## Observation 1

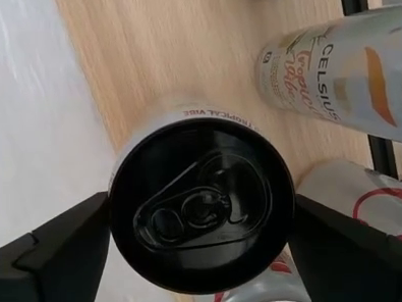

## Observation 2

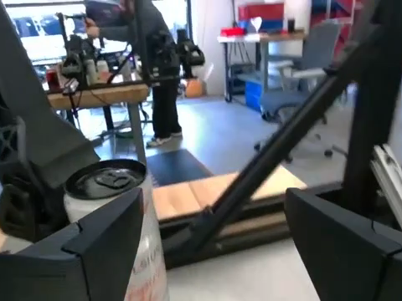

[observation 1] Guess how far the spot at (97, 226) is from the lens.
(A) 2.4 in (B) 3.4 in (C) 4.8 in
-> (B) 3.4 in
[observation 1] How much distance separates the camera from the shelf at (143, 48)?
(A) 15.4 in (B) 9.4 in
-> (B) 9.4 in
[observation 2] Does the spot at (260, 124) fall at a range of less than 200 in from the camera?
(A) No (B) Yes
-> (B) Yes
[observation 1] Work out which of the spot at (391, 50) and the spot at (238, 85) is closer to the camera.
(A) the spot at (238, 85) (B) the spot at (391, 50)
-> (B) the spot at (391, 50)
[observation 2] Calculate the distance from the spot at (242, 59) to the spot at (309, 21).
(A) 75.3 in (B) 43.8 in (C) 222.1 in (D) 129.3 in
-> (B) 43.8 in
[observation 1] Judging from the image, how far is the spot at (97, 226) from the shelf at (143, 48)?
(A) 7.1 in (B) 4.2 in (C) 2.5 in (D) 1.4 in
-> (A) 7.1 in
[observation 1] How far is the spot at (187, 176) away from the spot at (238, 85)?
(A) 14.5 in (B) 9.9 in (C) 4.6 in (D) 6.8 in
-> (D) 6.8 in
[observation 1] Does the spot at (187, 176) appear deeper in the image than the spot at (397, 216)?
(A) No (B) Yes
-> (A) No
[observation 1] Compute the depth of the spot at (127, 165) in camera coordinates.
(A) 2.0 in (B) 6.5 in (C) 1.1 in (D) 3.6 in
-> (D) 3.6 in
